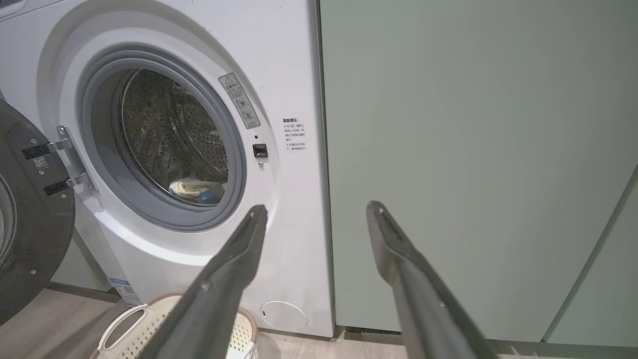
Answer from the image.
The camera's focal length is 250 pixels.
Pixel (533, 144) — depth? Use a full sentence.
The depth of pixel (533, 144) is 30.9 cm.

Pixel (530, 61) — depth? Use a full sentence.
The depth of pixel (530, 61) is 27.0 cm.

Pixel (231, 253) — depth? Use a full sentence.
The depth of pixel (231, 253) is 7.7 cm.

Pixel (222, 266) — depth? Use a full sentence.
The depth of pixel (222, 266) is 7.2 cm.

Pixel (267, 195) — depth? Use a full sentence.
The depth of pixel (267, 195) is 43.1 cm.

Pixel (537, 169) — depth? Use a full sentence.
The depth of pixel (537, 169) is 32.2 cm.

